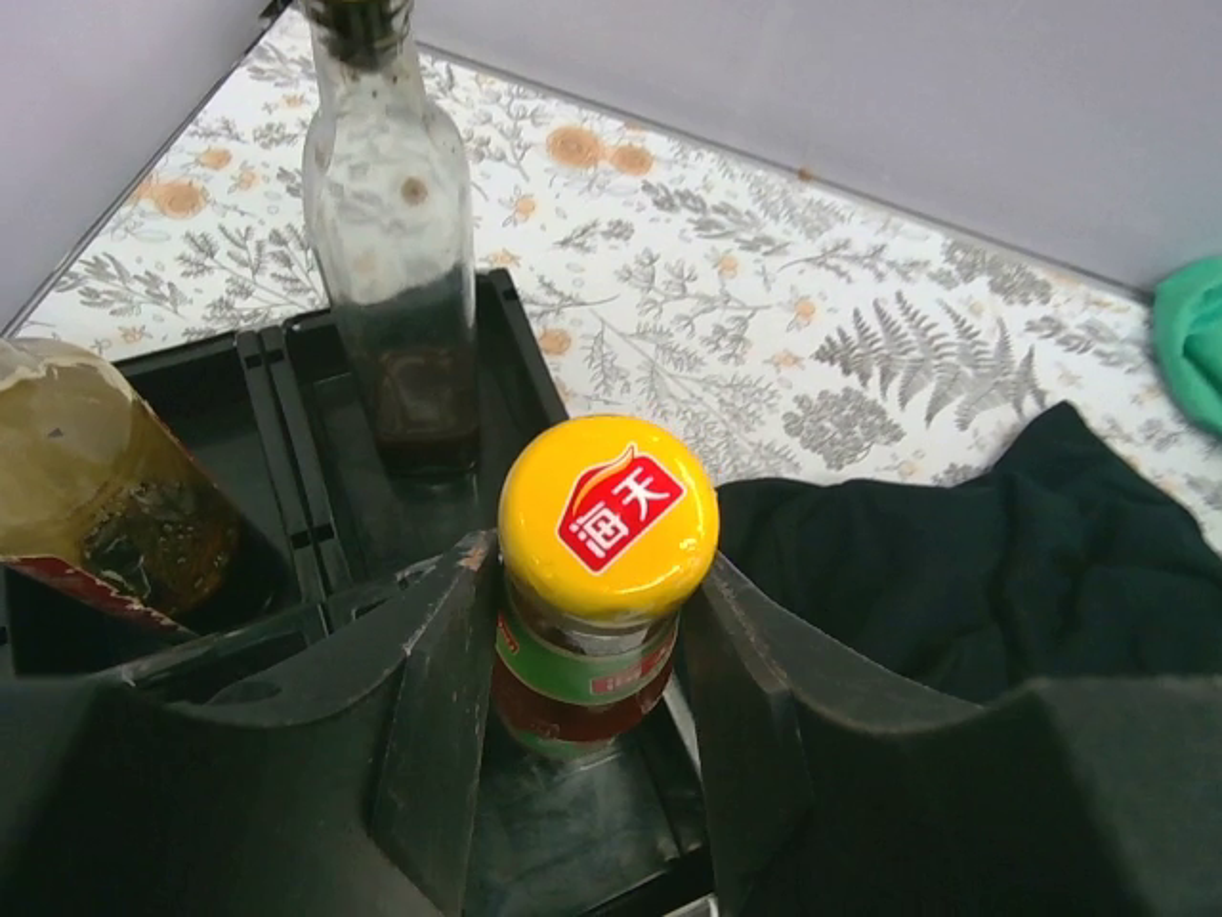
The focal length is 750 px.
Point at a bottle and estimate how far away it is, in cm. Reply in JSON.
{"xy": [384, 167], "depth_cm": 22.2}
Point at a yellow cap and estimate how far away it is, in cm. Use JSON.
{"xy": [608, 505], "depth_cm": 10.6}
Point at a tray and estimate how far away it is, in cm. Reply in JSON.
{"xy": [210, 386], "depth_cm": 38.7}
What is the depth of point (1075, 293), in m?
0.521
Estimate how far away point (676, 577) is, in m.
0.105
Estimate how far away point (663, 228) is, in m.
0.498
